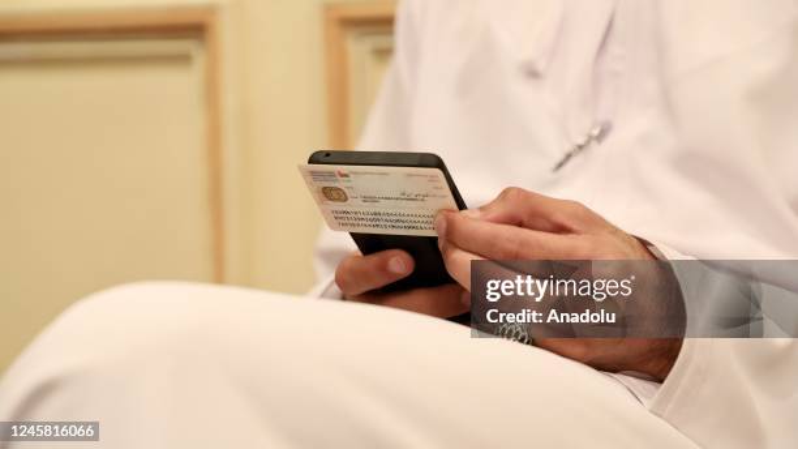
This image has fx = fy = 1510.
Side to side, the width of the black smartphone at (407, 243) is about 66 mm.
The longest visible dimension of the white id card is 80 mm.
